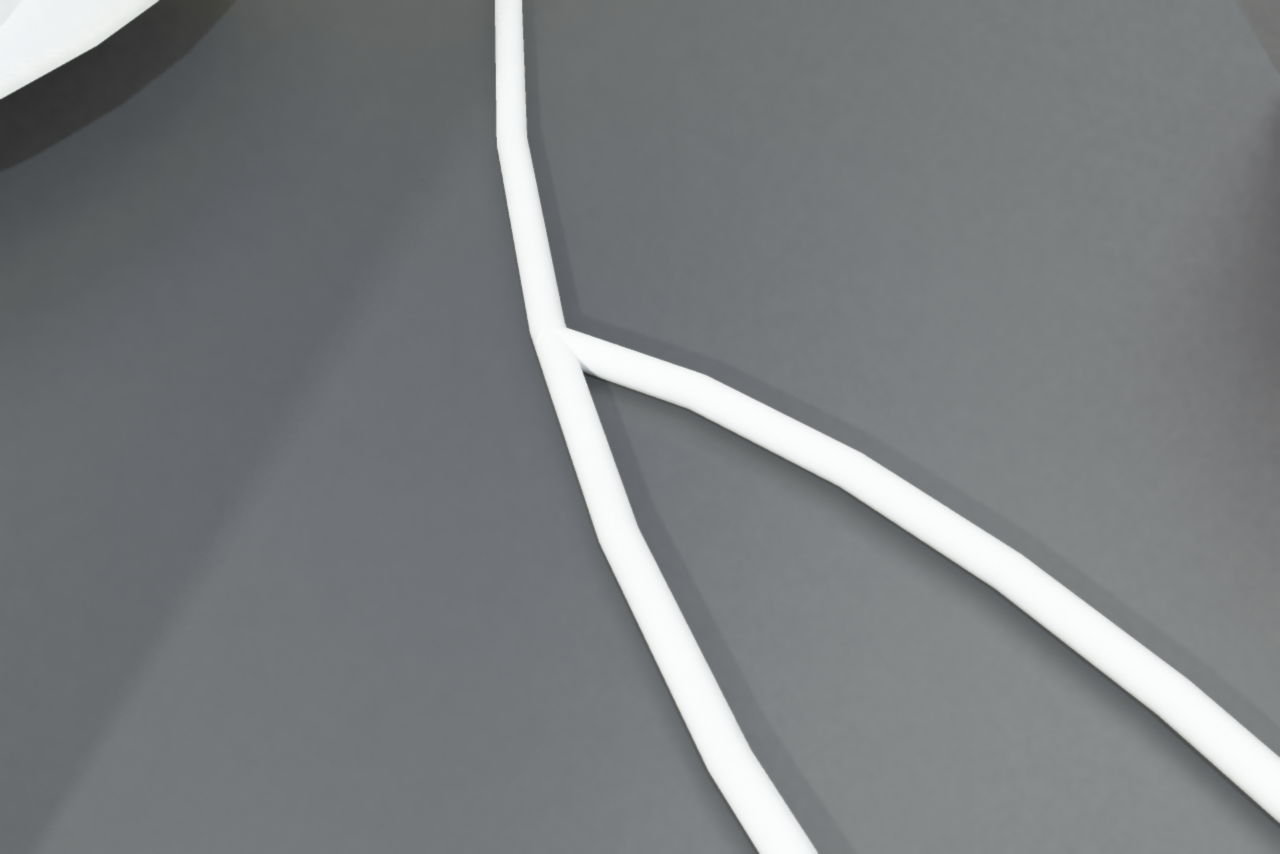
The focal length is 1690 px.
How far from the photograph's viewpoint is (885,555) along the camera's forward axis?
0.699ft

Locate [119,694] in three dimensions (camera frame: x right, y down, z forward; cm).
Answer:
(-6.2, 3.2, 20.1)

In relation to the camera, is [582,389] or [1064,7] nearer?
[582,389]

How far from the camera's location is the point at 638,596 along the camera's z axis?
203 mm

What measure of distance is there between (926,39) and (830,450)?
4.70 inches

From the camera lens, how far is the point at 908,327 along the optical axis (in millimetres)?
247

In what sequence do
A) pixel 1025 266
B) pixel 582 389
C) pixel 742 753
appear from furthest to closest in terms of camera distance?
pixel 1025 266, pixel 582 389, pixel 742 753

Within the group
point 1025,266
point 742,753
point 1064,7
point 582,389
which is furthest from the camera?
point 1064,7

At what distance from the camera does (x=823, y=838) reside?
0.598ft

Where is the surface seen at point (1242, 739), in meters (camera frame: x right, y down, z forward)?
(0.065, 0.034, 0.183)

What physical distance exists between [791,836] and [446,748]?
0.138ft

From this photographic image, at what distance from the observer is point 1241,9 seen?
0.313m

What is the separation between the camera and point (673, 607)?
20.2 cm

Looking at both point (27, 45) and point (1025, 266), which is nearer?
point (1025, 266)

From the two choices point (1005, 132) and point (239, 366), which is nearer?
point (239, 366)

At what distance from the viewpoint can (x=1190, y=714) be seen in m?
0.187

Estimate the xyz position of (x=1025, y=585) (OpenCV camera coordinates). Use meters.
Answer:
(0.046, 0.019, 0.202)

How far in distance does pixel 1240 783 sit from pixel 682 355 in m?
0.099

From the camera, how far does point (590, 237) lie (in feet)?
0.877

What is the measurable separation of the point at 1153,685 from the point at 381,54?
190 mm

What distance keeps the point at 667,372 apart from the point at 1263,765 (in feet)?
0.306

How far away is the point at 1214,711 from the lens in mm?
186
